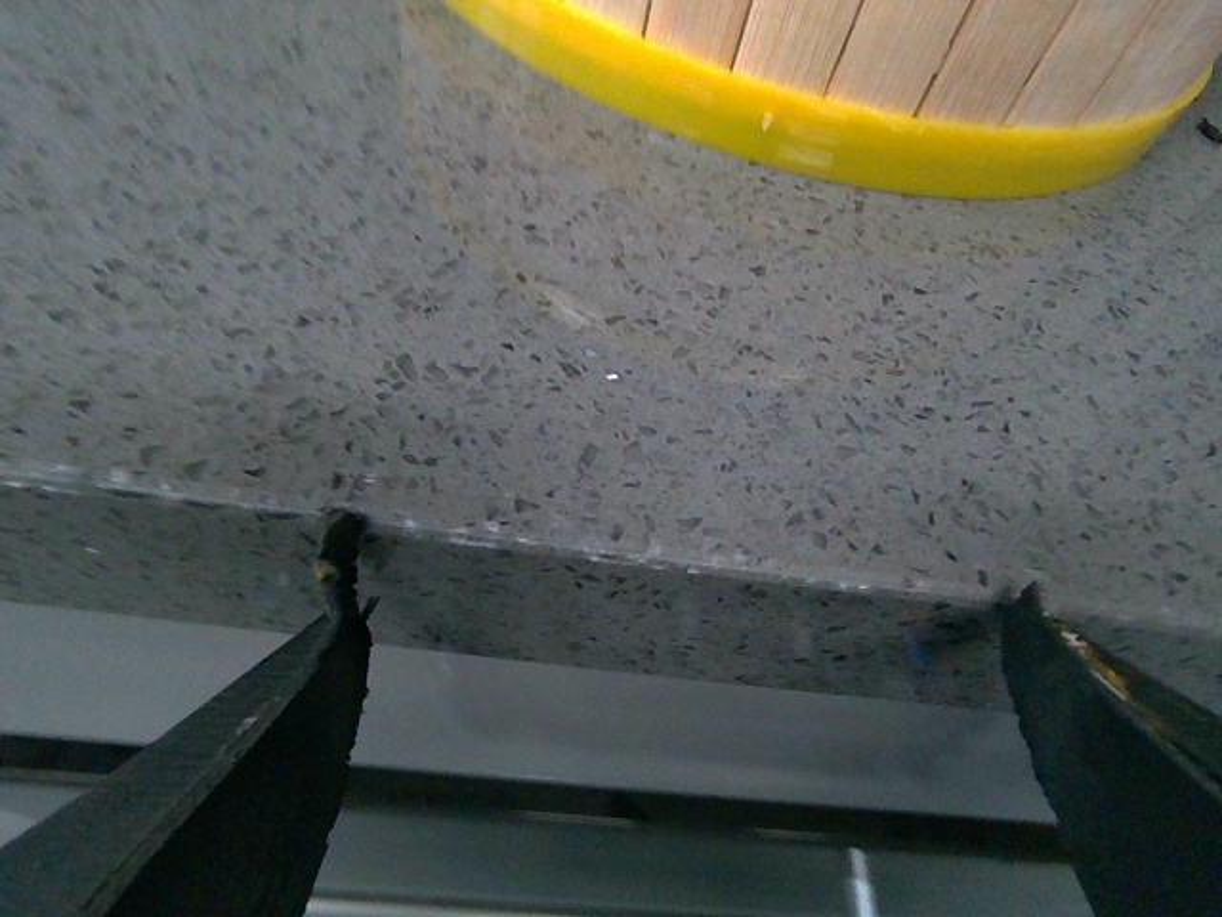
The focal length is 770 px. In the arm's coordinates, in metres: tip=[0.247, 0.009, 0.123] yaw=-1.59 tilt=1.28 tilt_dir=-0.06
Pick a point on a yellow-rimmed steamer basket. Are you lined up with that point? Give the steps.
Yellow-rimmed steamer basket: at (913, 96)
Going straight down, the gripper lands at: (676, 630)
Error right in the image ≈ 0.039 m
Error up in the image ≈ 0.089 m
Image right, in the arm's axes = (cos(yaw), sin(yaw)) = (cos(-1.59), sin(-1.59)) = (-0.019, -1.000)
Image up, in the arm's axes = (-sin(yaw), cos(yaw)) = (1.000, -0.019)
Move = error right * image right + error up * image up = 0.039 * (-0.019, -1.000) + 0.089 * (1.000, -0.019) = (0.088, -0.041) m
Goal = tip + move = (0.247, 0.009) + (0.088, -0.041) = (0.335, -0.032) m
Distance to move = sqrt(0.088^2 + (-0.041)^2) = 0.097 m
Lined up (within 0.02 m)? 0.097 >= 0.02, so no
